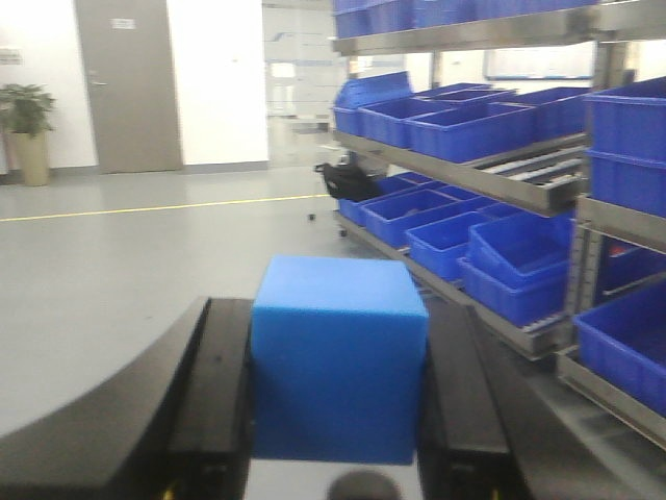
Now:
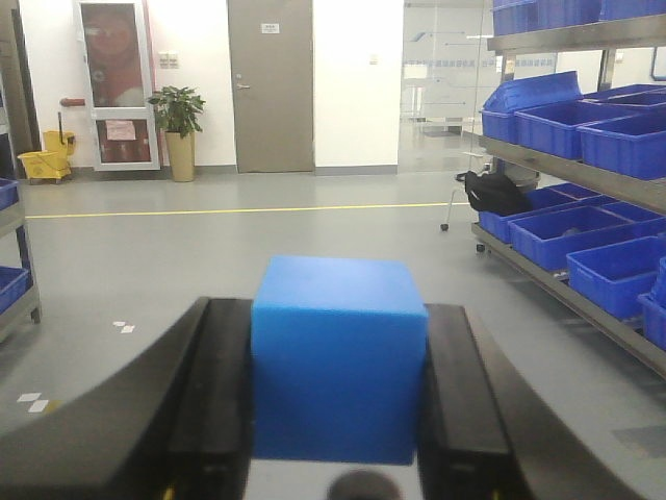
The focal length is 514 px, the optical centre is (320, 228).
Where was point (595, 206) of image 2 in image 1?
[431, 190]
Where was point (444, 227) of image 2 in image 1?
[312, 217]
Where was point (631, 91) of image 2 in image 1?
[454, 89]
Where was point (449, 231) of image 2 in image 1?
[315, 220]
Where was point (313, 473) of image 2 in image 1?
hidden
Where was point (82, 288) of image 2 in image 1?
out of view
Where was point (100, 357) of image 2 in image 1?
out of view
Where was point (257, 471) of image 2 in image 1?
hidden
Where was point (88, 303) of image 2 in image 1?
out of view
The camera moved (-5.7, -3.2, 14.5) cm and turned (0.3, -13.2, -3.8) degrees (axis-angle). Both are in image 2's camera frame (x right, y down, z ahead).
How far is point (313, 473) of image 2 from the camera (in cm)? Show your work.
Same point in image 1: hidden, so can't triangulate
Depth by eye ~ 145.8 cm
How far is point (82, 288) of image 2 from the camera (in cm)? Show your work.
Same point in image 1: out of view, so can't triangulate
Depth by eye ~ 269.1 cm
